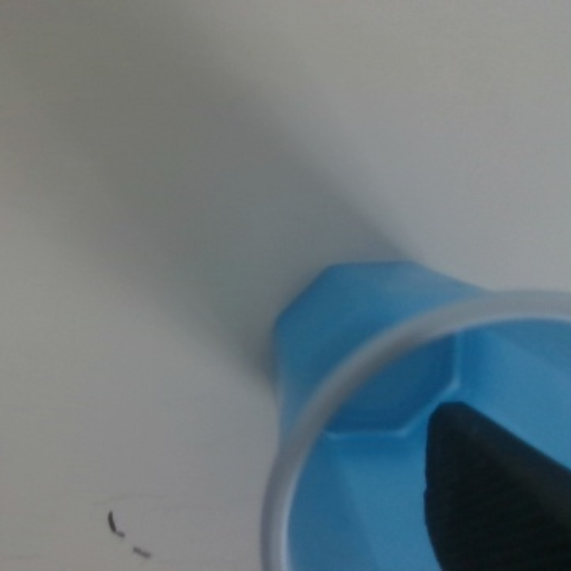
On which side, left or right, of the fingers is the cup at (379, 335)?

Right, no doubt.

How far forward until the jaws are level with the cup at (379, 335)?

Approximately 2.4 inches.

